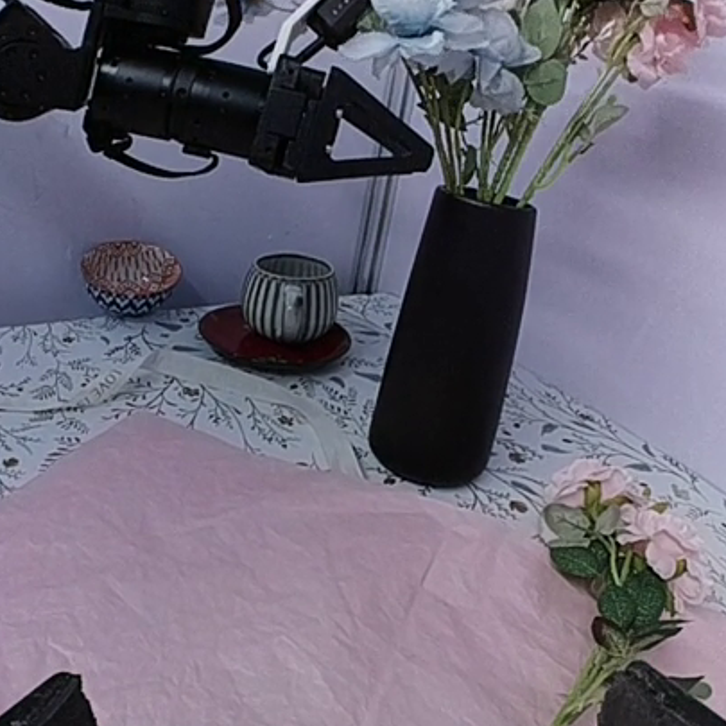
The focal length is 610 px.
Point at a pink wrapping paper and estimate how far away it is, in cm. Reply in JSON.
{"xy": [309, 651], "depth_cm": 29.9}
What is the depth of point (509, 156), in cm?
40.4
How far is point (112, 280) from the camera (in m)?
0.627
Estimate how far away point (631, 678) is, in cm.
8.8
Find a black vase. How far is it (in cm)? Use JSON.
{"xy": [459, 319], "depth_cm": 39.9}
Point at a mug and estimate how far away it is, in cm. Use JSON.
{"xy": [289, 289], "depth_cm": 57.6}
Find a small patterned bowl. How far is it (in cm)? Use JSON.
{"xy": [129, 275], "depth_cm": 64.2}
